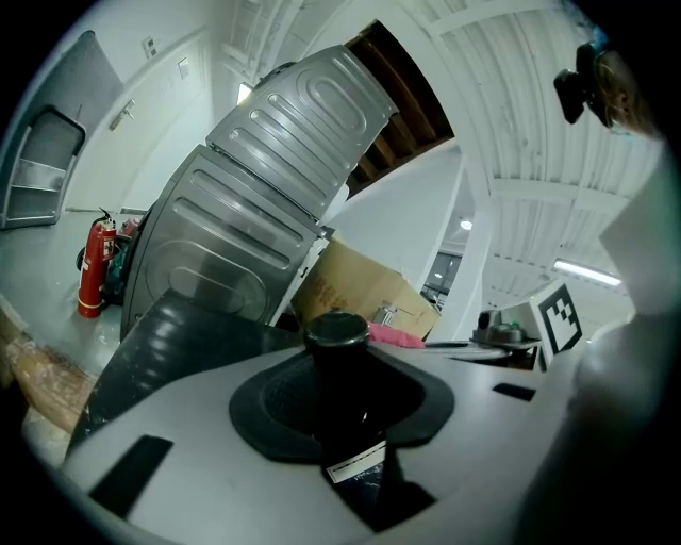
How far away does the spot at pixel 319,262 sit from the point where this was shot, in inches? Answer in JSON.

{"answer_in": 33.4}

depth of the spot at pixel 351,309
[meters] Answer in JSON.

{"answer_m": 0.574}

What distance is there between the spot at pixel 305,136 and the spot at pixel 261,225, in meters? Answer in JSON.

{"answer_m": 0.349}

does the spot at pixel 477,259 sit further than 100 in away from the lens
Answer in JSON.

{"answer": false}

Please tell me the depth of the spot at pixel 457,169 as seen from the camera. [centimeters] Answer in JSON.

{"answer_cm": 115.5}

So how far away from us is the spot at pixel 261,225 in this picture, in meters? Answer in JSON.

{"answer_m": 0.471}

